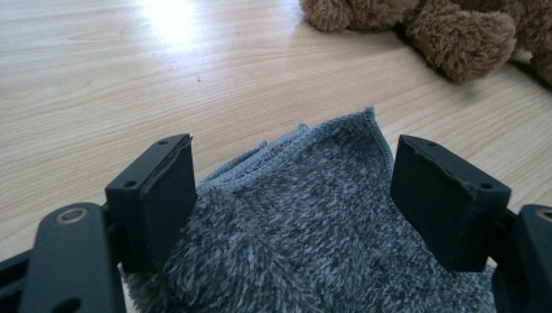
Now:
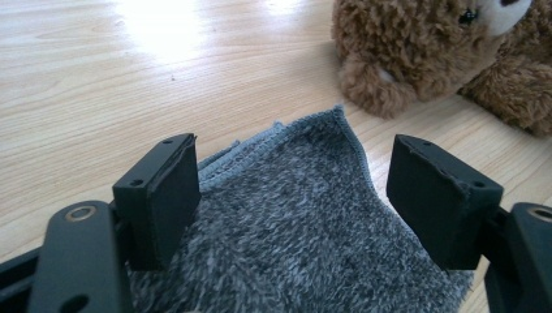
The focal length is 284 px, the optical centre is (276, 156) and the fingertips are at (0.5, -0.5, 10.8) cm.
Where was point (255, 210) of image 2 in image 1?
[285, 210]
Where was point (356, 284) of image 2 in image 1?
[386, 286]
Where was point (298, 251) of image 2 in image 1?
[330, 251]
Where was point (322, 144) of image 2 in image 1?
[350, 146]
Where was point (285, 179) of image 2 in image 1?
[315, 180]
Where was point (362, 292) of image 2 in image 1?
[393, 294]
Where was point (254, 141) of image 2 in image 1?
[281, 142]
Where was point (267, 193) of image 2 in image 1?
[297, 193]
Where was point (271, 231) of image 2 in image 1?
[302, 231]
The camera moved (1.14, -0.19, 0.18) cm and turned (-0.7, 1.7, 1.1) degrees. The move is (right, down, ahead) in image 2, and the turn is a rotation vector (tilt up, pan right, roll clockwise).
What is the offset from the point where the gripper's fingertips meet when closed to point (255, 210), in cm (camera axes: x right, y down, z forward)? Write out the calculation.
Match in image 1: (285, 210)
Lens distortion: small
Corrected for the turn = (285, 210) rotated by (0.7, -1.7, -1.1) degrees = (278, 206)
Parallax in x = 278 - 255 = 23 px
Pixels from centre = 278 - 276 = 2 px
Depth = (focal length × move right - pixels from centre × move ahead) / parallax = (284 × 1.14 - 2 × 0.18) / 23 = (323.76 - 0.36) / 23 = 323.4 / 23 = 14.1 cm
Right of the camera = (x - centre x) × depth / focal length = (255 - 276) × 14.1 / 284 = -1.0 cm
Down from the camera = (y - centre y) × depth / focal length = (210 - 156) × 14.1 / 284 = 2.7 cm
Offset = (right, down, depth) - fingertips = (-1.0, 2.7, 14.1) - (0.5, -0.5, 10.8) = (-1.5, 3.2, 3.3) cm
Between the fingers? no
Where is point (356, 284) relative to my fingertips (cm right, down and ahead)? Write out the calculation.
Match in image 1: (386, 286)
Lens distortion: small
Corrected for the turn = (386, 286) rotated by (0.7, -1.7, -1.1) degrees = (378, 278)
Parallax in x = 378 - 356 = 22 px
Pixels from centre = 378 - 276 = 102 px
Depth = (focal length × move right - pixels from centre × move ahead) / parallax = (284 × 1.14 - 102 × 0.18) / 22 = (323.76 - 18.36) / 22 = 305.4 / 22 = 13.9 cm
Right of the camera = (x - centre x) × depth / focal length = (356 - 276) × 13.9 / 284 = 3.9 cm
Down from the camera = (y - centre y) × depth / focal length = (284 - 156) × 13.9 / 284 = 6.3 cm
Offset = (right, down, depth) - fingertips = (3.9, 6.3, 13.9) - (0.5, -0.5, 10.8) = (3.4, 6.8, 3.1) cm
Between the fingers? no
